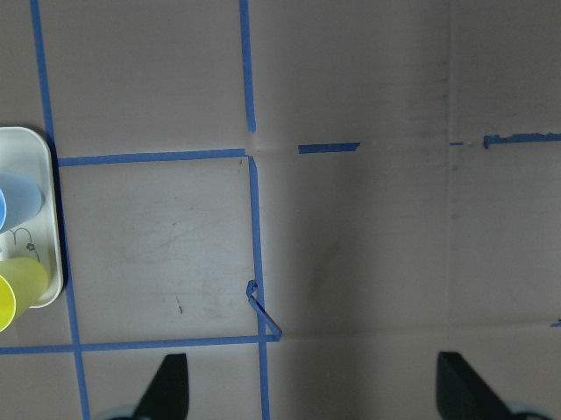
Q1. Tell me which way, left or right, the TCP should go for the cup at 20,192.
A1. left

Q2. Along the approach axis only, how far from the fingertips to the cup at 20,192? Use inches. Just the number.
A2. 11.5

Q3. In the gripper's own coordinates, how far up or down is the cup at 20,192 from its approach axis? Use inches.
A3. up 1.9

